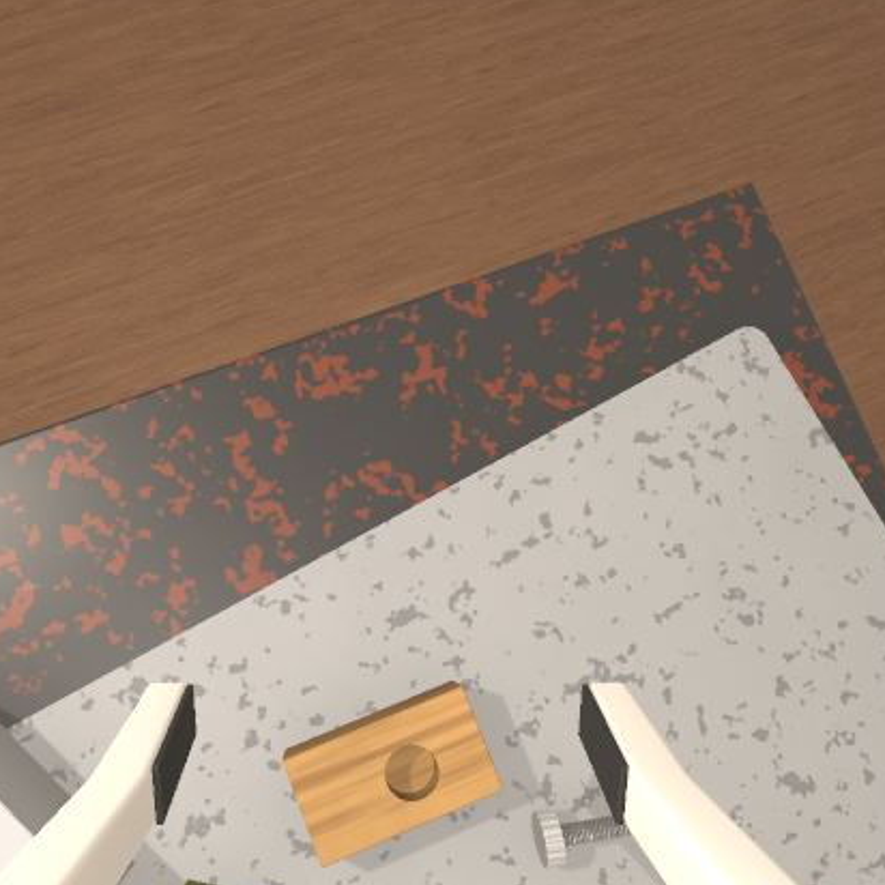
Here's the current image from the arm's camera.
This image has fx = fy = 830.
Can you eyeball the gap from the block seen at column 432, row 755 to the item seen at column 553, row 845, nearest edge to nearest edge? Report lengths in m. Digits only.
0.02
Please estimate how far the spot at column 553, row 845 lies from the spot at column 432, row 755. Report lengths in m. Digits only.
0.05
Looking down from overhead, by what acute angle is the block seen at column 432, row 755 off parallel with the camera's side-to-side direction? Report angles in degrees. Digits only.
22
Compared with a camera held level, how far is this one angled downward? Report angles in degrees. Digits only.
76
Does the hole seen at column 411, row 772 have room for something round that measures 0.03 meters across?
no
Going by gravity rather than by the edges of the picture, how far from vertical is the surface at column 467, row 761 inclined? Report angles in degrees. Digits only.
90
